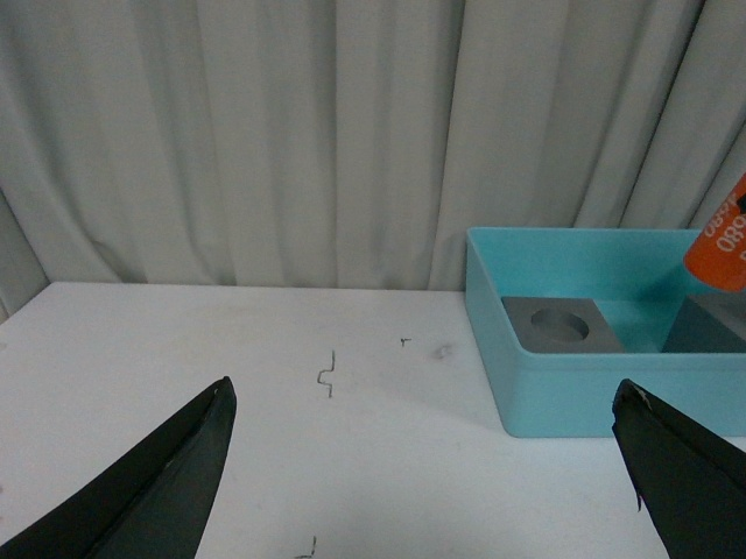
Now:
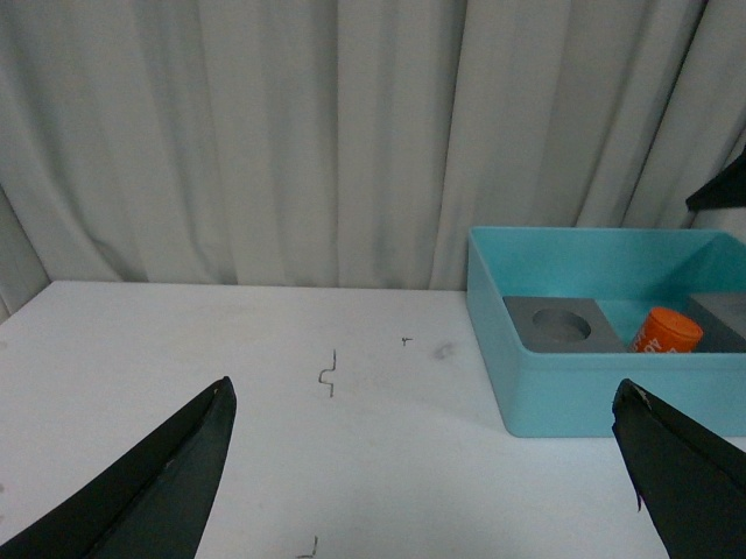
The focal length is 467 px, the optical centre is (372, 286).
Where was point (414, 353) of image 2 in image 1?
[413, 353]
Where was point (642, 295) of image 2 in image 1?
[641, 295]
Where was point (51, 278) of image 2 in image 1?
[50, 280]
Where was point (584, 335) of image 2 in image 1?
[582, 336]
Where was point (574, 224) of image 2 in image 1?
[572, 224]
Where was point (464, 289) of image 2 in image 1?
[462, 289]
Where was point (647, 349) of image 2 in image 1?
[645, 350]
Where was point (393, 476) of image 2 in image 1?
[392, 477]
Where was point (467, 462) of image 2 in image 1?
[466, 463]
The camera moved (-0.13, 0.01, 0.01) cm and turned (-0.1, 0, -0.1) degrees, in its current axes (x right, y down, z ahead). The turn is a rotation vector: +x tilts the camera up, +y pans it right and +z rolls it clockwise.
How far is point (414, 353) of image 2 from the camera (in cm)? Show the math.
Same point in image 1: (413, 353)
Lens distortion: small
Without the rotation = (413, 353) rotated by (0.1, 0, 0.1) degrees = (413, 352)
Disparity in x = 413 - 414 = -1 px, too small to triangulate
Depth ≈ 51.1 cm
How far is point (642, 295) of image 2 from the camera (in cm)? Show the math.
Same point in image 1: (641, 295)
Lens distortion: small
Without the rotation = (641, 295) rotated by (0.1, 0, 0.1) degrees = (641, 295)
Disparity in x = 641 - 642 = -1 px, too small to triangulate
Depth ≈ 59.5 cm
